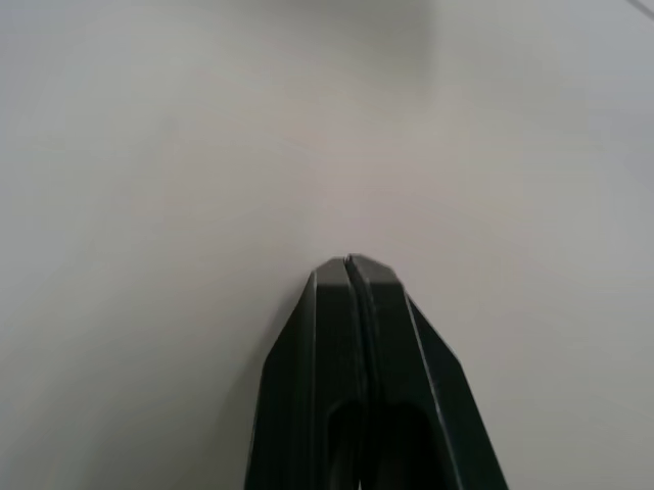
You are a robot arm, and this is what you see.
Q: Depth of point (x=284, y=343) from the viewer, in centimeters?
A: About 6.7 cm.
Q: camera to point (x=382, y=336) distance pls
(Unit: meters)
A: About 0.062 m.
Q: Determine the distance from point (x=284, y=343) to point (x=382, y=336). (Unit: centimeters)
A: About 1.6 cm.
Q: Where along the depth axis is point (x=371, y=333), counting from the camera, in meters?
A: About 0.063 m.
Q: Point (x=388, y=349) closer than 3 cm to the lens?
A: No.
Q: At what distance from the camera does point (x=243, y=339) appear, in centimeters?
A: About 8.7 cm.
